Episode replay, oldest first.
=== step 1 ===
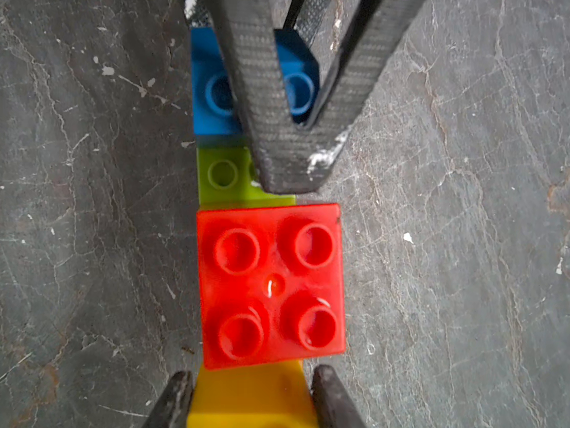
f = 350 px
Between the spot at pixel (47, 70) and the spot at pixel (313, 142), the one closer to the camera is the spot at pixel (313, 142).
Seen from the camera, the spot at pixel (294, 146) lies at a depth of 7.6 centimetres.
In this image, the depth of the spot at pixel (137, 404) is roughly 15.7 centimetres.
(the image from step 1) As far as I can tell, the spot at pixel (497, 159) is 19.8 centimetres from the camera.
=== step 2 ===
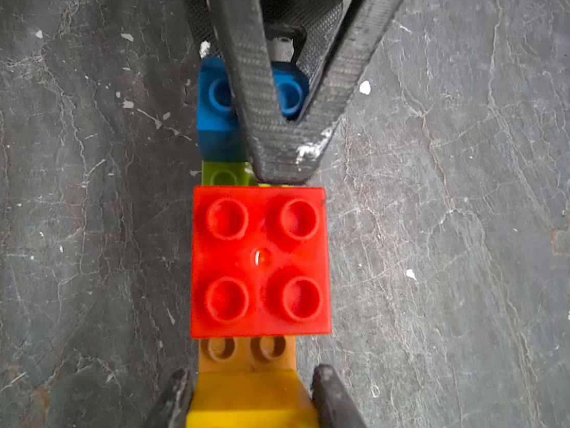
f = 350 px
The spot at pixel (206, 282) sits 8.3 centimetres from the camera.
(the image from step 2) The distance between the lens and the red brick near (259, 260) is 8.5 centimetres.
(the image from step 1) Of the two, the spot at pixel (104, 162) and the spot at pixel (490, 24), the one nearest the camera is the spot at pixel (104, 162).
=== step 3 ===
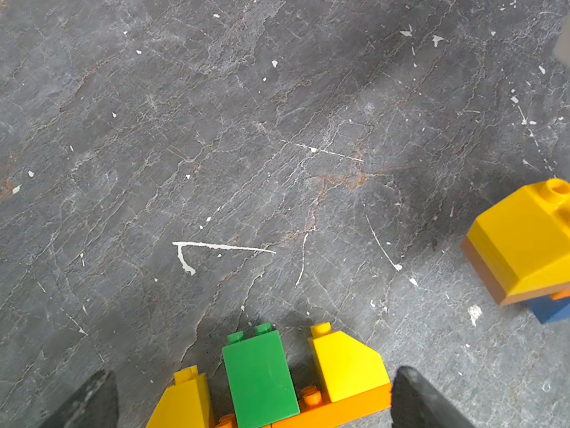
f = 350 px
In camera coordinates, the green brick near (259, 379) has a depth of 17.8 centimetres.
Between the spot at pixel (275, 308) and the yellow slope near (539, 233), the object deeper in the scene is the spot at pixel (275, 308).
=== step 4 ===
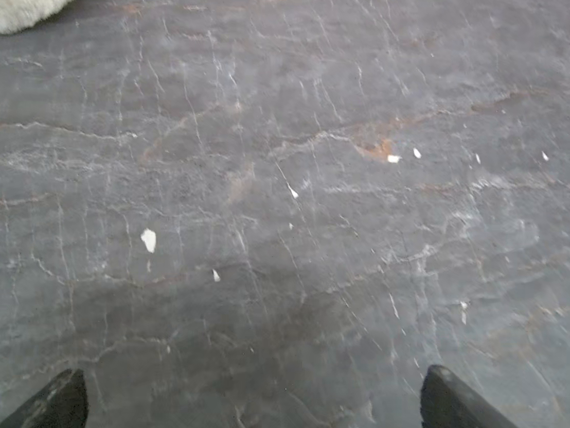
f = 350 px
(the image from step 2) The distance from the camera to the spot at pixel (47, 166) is 14.8 centimetres.
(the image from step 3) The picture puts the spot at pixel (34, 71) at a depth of 25.9 centimetres.
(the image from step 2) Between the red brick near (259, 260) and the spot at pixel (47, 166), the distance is 12.5 centimetres.
